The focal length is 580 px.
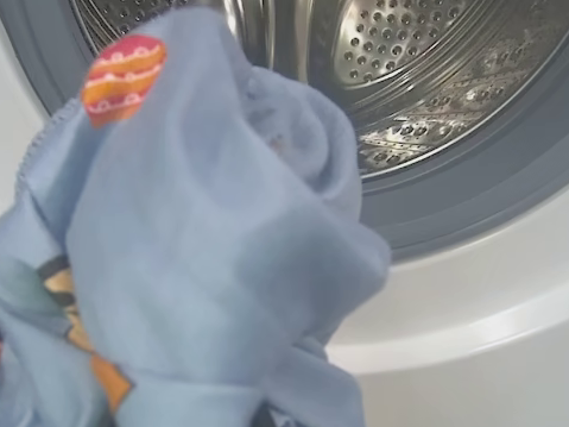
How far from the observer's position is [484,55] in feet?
1.921

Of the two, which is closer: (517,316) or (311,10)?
(517,316)

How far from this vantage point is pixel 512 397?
423mm

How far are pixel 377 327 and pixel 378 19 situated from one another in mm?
336

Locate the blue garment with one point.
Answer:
(203, 226)

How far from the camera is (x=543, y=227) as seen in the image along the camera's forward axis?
352mm

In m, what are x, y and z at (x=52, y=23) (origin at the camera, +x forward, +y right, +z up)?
(0.251, -0.101, 0.084)

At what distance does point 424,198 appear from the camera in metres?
0.349

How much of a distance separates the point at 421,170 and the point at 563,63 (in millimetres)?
91

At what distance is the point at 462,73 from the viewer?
1.961 feet

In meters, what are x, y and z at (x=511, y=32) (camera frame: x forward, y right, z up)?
(0.571, 0.202, 0.162)

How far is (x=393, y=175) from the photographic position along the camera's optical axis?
1.242 ft

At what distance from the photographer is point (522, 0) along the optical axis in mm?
569

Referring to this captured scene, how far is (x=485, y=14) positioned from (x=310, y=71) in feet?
0.552

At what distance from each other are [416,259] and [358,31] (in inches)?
12.47

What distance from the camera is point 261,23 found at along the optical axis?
0.581m
